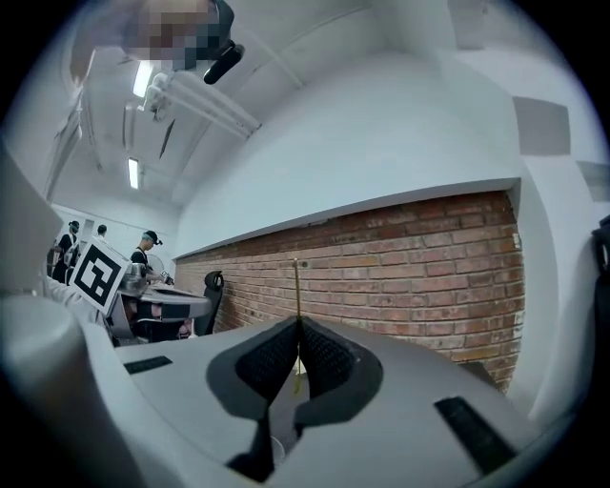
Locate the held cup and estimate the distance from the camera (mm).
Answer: I don't see the held cup anywhere in the frame.
Which one is deeper in the image, the spot at pixel (197, 195) or the brick wall located at (419, 256)?
Answer: The farther one is the spot at pixel (197, 195).
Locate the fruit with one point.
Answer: I can't find the fruit in this picture.
